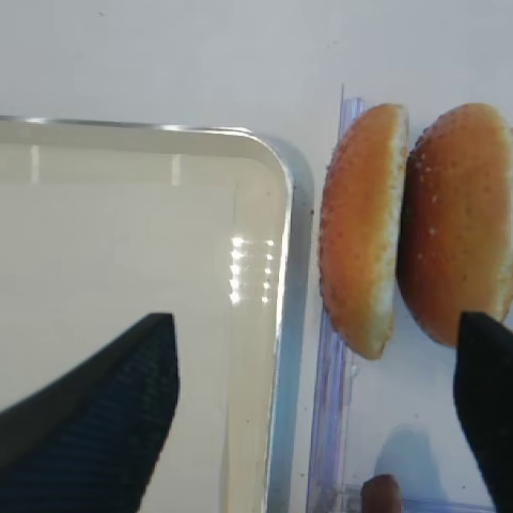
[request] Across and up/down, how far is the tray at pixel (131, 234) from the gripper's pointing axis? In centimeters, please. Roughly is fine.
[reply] Go 10 cm to the left and 3 cm down.
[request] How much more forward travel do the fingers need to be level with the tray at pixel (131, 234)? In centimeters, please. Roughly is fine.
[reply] It's 15 cm.
